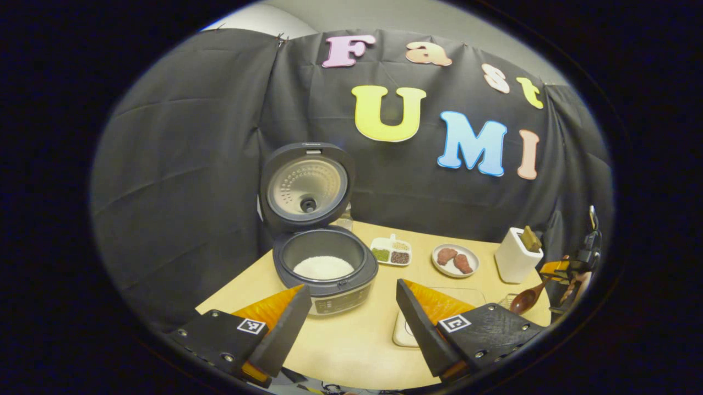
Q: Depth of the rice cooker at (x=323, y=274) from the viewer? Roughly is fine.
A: 44cm
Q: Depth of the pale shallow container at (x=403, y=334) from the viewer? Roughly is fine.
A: 28cm
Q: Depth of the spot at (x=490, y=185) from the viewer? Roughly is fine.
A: 73cm
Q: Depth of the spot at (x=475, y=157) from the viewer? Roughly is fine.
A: 71cm
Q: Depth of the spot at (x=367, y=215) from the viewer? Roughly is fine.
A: 91cm
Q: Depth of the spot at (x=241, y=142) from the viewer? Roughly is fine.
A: 80cm
